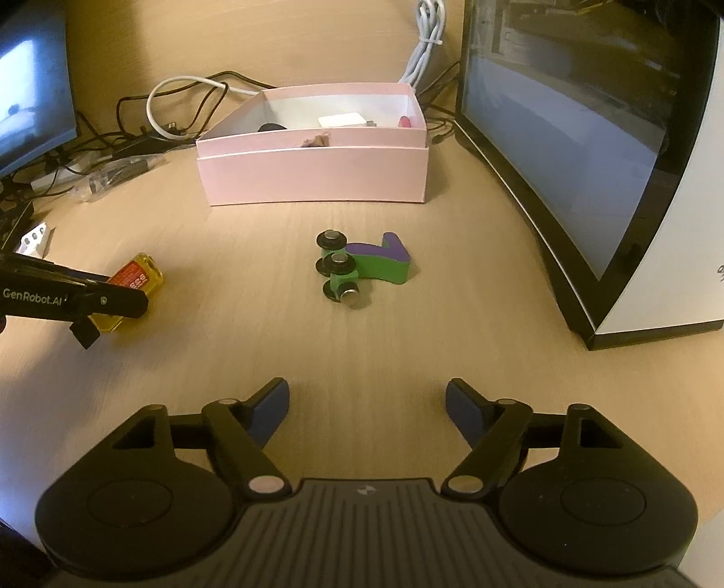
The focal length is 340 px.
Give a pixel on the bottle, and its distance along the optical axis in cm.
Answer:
(136, 285), 17.8 cm

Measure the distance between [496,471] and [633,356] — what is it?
18.9cm

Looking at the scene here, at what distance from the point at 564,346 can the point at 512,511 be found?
0.164m

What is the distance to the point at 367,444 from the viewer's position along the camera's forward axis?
0.145m

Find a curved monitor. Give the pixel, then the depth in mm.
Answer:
(588, 136), 151 mm

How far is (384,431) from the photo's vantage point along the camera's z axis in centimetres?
14.9

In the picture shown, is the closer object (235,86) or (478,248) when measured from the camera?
(478,248)

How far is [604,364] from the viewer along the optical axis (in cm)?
17.0

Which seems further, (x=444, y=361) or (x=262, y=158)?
(x=262, y=158)

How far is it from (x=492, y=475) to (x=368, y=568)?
34mm

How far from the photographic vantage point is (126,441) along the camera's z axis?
2.50 inches

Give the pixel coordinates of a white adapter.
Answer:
(34,238)

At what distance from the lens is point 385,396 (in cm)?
16.2

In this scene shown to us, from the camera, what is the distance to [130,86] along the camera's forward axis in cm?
36.1

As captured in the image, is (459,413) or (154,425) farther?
(459,413)

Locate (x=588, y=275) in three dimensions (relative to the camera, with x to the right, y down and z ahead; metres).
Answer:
(0.131, -0.020, 0.169)

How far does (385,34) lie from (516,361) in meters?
0.462

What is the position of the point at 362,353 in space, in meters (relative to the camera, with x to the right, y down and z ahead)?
(-0.003, 0.024, 0.178)

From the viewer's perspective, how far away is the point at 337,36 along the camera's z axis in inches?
14.20

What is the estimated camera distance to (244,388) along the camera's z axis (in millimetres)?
163
